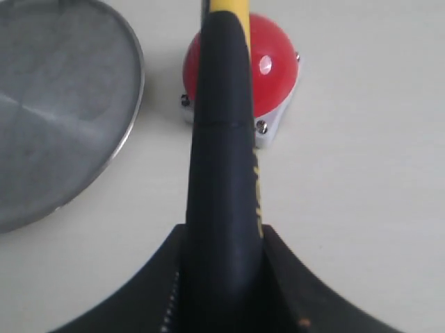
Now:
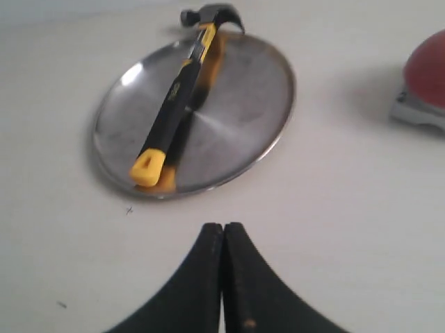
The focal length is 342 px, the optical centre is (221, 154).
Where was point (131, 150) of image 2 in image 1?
out of view
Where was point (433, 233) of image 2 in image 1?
hidden
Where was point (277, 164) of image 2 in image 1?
[124, 174]
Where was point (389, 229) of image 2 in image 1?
hidden
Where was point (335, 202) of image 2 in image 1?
hidden
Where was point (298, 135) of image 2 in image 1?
[150, 135]
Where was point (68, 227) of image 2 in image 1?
out of view
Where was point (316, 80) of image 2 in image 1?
[172, 60]
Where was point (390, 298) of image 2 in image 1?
out of view
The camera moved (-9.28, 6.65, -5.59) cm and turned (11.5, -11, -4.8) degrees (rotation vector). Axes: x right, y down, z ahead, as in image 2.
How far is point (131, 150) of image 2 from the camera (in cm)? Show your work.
Same point in image 1: out of view, so can't triangulate
Depth by eye ≈ 42.9 cm
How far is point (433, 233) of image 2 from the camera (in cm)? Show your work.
Same point in image 1: hidden, so can't triangulate
Depth by eye ≈ 29.3 cm
